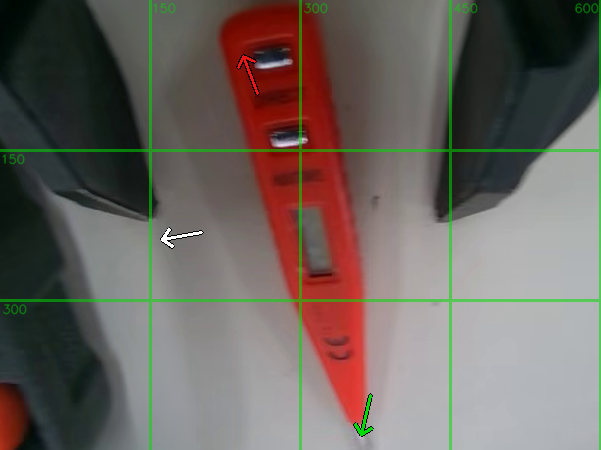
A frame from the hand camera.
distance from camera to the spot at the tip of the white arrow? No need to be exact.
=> ~11 cm
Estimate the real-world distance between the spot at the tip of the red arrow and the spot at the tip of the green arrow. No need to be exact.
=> ~10 cm
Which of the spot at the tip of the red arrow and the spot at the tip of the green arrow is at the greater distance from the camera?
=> the spot at the tip of the green arrow
